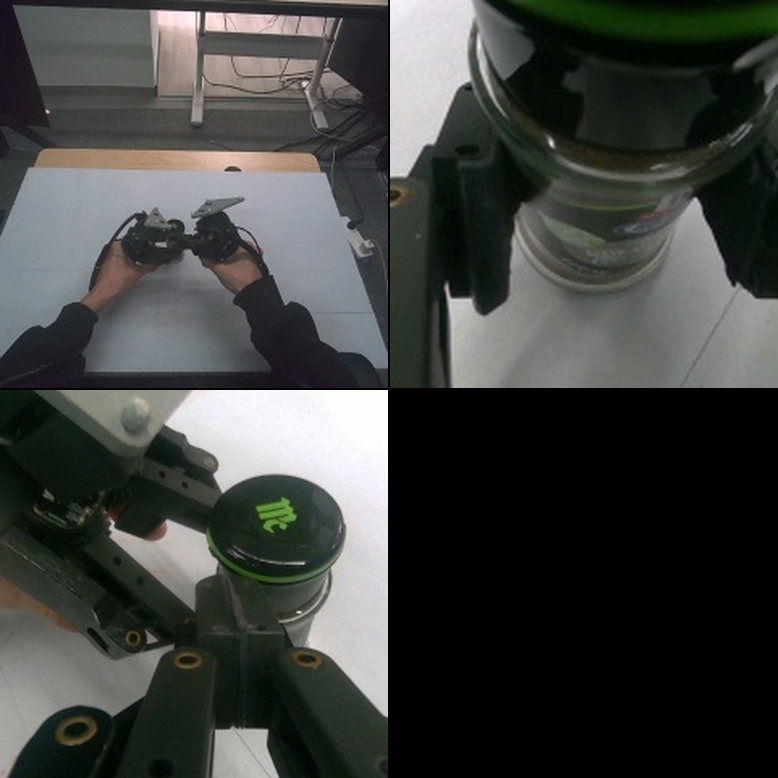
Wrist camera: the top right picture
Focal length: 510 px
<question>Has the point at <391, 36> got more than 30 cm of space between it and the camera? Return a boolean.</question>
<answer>false</answer>
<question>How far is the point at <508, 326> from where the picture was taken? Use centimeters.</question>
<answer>12.9</answer>
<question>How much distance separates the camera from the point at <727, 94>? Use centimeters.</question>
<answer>4.6</answer>
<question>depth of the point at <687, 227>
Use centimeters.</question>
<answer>14.1</answer>
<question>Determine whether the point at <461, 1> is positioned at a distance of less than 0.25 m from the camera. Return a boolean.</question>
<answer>true</answer>
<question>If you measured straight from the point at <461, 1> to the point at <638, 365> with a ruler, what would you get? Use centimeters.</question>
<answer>12.6</answer>
